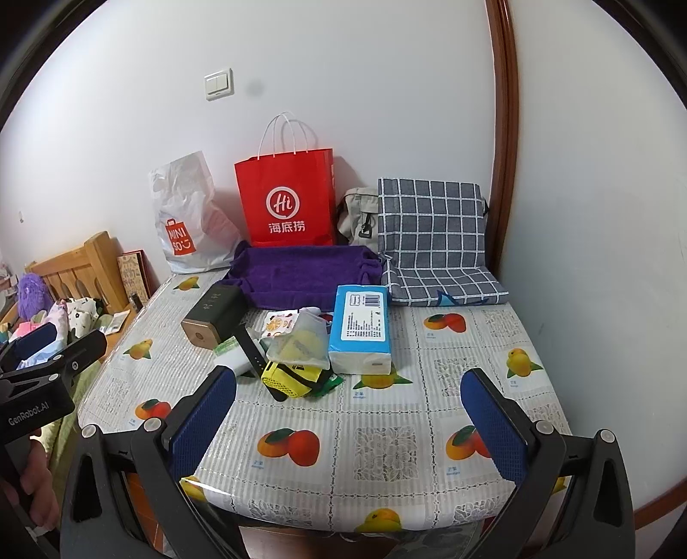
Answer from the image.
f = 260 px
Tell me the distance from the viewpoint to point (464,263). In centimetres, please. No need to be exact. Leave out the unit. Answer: 60
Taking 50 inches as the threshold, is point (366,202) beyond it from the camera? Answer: No
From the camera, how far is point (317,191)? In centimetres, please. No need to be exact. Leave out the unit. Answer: 59
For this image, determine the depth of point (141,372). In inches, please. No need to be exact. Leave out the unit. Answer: 15
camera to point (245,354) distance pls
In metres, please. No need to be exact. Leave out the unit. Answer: 0.37
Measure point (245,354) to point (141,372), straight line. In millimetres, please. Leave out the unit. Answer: 253
